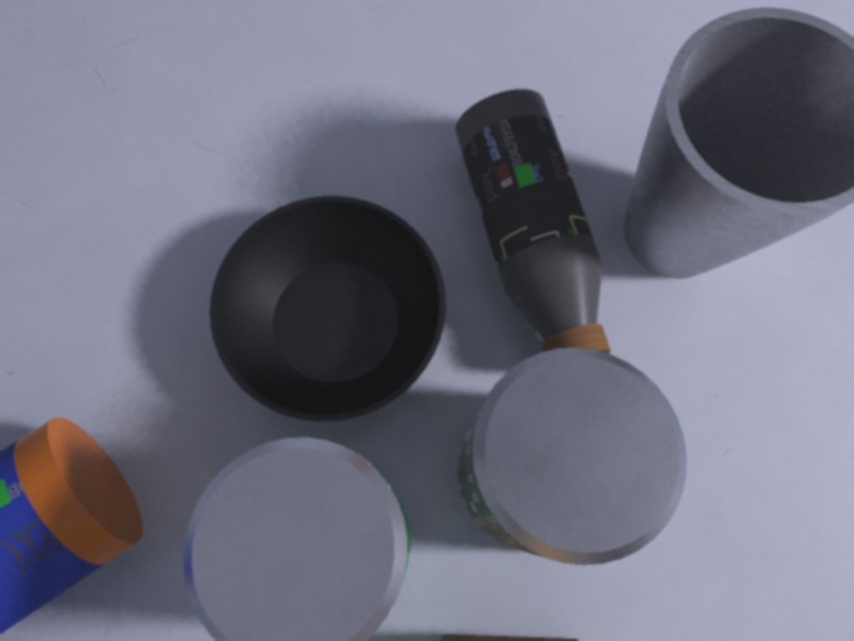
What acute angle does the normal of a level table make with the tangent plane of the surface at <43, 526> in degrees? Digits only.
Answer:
66
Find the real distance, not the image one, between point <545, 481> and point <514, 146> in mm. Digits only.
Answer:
172
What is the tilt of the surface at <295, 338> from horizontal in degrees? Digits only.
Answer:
0
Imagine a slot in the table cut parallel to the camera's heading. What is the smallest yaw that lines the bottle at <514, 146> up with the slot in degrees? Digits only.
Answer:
17
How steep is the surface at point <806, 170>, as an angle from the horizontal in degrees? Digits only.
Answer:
82
